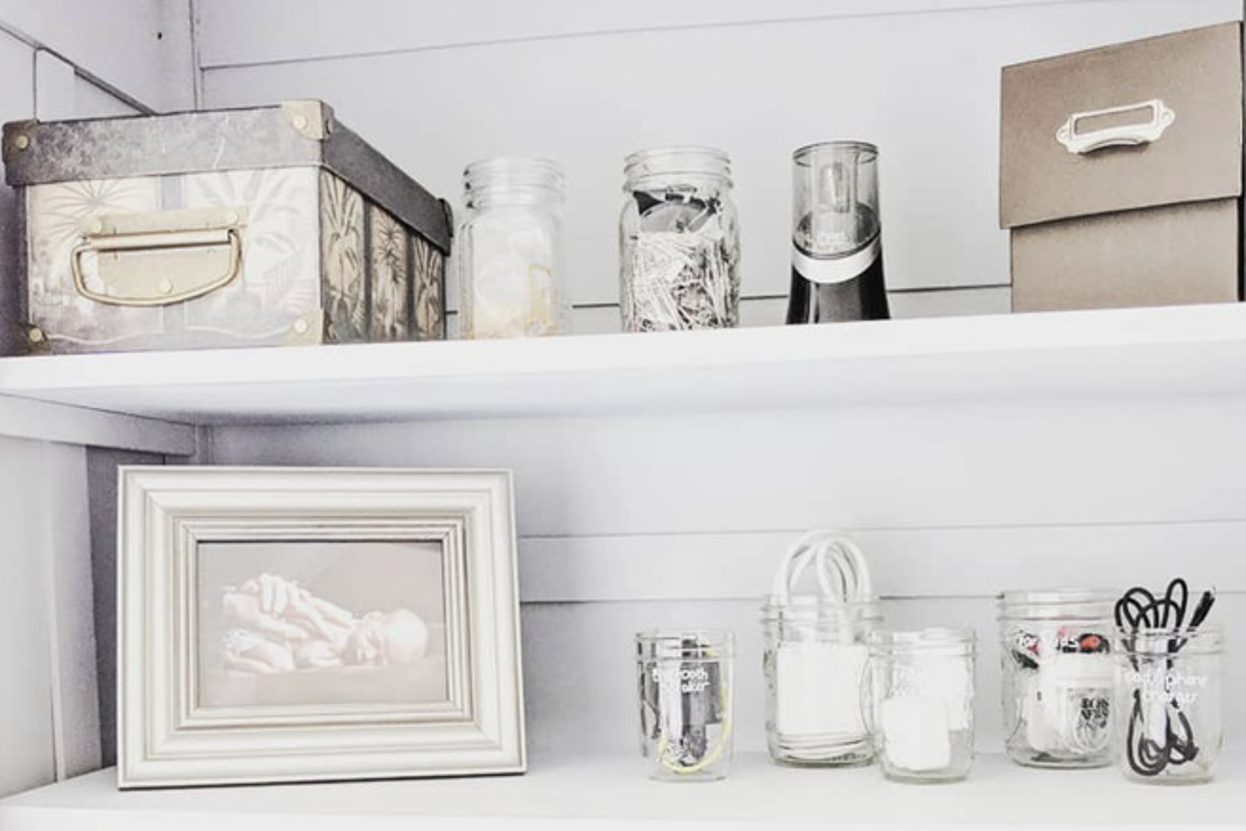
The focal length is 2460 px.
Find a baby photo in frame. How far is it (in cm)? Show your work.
Pixel: (315, 627)
Opposite edges: (122, 627), (516, 623)
Apparent size = √((516 - 122)² + (627 - 623)²) = 394 px
True size ≈ 28.3 cm
Depth = focal length · true size / apparent size = 2460 · 28.3 / 394 = 176.7 cm
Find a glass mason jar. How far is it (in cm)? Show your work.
Pixel: (679, 241)
Opposite edges: (677, 148), (679, 329)
Apparent size = √((679 - 677)² + (329 - 148)²) = 181 px
True size ≈ 12.6 cm
Depth = focal length · true size / apparent size = 2460 · 12.6 / 181 = 171.2 cm
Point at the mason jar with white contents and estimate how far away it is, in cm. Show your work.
Pixel: (1057, 676)
Opposite edges: (1055, 590), (1061, 767)
Apparent size = √((1061 - 1055)² + (767 - 590)²) = 177 px
True size ≈ 12.4 cm
Depth = focal length · true size / apparent size = 2460 · 12.4 / 177 = 172.3 cm
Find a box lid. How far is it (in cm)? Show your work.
Pixel: (220, 154)
Opposite edges: (4, 135), (444, 203)
Apparent size = √((444 - 4)² + (203 - 135)²) = 445 px
True size ≈ 31.1 cm
Depth = focal length · true size / apparent size = 2460 · 31.1 / 445 = 171.9 cm
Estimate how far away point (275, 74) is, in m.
1.991
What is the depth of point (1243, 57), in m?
1.605
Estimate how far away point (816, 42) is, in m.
1.912
